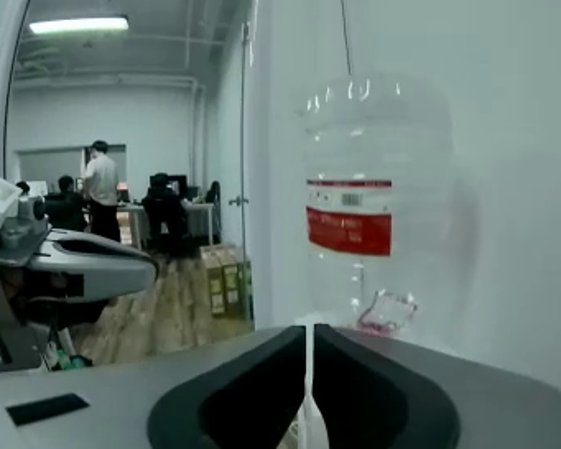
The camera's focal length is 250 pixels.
In the actual world, point (206, 298) is how far from point (153, 129)?
Answer:
9.5 ft.
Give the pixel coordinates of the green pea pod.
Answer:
No green pea pod in view.
What's the camera depth reading for the bottle?
Answer:
1.0 ft.
